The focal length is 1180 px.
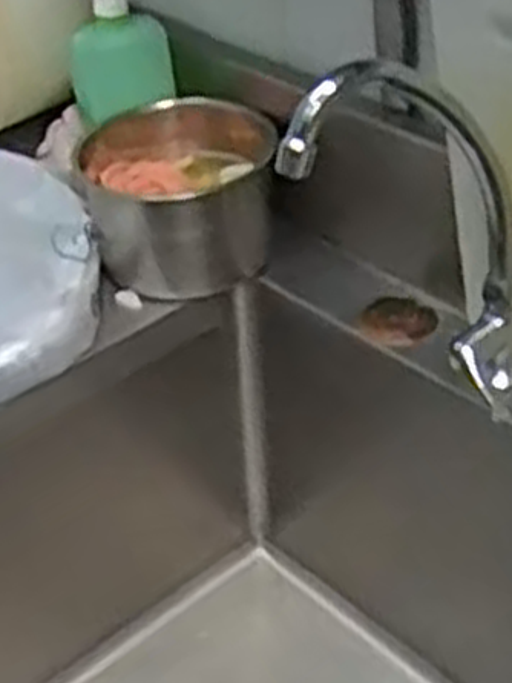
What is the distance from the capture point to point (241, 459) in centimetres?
119.3

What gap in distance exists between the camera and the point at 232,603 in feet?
3.85

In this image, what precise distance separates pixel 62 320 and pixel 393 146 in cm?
35.0

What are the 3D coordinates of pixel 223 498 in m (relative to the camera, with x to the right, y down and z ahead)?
(-0.034, 0.159, 1.201)

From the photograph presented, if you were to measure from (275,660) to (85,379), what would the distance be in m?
0.34

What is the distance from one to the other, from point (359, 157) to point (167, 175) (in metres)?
0.18

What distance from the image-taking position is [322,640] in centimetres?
111.8

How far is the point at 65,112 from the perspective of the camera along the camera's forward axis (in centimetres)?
122.6

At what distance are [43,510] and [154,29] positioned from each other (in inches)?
17.56

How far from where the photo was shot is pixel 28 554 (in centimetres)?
102.5

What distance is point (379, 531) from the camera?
1190mm

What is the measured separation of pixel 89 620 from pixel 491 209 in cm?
55.8

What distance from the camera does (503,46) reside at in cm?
74.3

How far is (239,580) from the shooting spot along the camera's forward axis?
47.41 inches

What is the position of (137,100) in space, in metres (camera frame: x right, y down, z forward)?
(-0.112, -0.226, 1.102)

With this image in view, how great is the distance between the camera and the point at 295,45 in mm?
1124

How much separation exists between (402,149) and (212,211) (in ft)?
0.69

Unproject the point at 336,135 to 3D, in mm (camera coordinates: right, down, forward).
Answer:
(73, -187, 1077)
